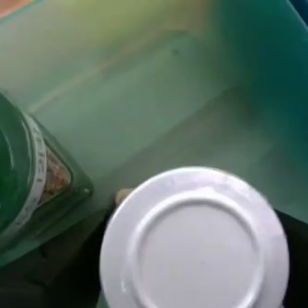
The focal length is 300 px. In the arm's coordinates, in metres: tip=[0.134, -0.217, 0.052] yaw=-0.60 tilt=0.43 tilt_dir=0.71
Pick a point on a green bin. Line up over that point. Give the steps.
Green bin: pixel (164, 101)
Going straight down, the gripper lands at: (185, 220)
Error right in the image: about 0.002 m
Error up in the image: about 0.064 m
Image right, in the arm's axes = (cos(yaw), sin(yaw)) = (cos(-0.60), sin(-0.60)) = (0.825, -0.565)
Image up, in the arm's axes = (-sin(yaw), cos(yaw)) = (0.565, 0.825)
Move = error right * image right + error up * image up = 0.002 * (0.825, -0.565) + 0.064 * (0.565, 0.825) = (0.038, 0.052) m
Goal = tip + move = (0.134, -0.217) + (0.038, 0.052) = (0.172, -0.165) m
Distance to move = sqrt(0.038^2 + 0.052^2) = 0.064 m
Lined up to begin with (within 0.02 m)? 0.064 >= 0.02, so no
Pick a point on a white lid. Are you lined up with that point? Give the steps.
White lid: pixel (194, 248)
Going straight down, the gripper lands at: (185, 220)
Error right in the image: about -0.006 m (as if seen from straight overhead; perspective puts the point's pixel right of the landing spot)
Error up in the image: about -0.003 m
Image right, in the arm's axes = (cos(yaw), sin(yaw)) = (cos(-0.60), sin(-0.60)) = (0.825, -0.565)
Image up, in the arm's axes = (-sin(yaw), cos(yaw)) = (0.565, 0.825)
Move = error right * image right + error up * image up = -0.006 * (0.825, -0.565) + (-0.003) * (0.565, 0.825) = (-0.007, 0.001) m
Goal = tip + move = (0.134, -0.217) + (-0.007, 0.001) = (0.127, -0.216) m
Distance to move = sqrt((-0.007)^2 + 0.001^2) = 0.007 m
Lined up (within 0.02 m)? 0.007 < 0.02, so yes
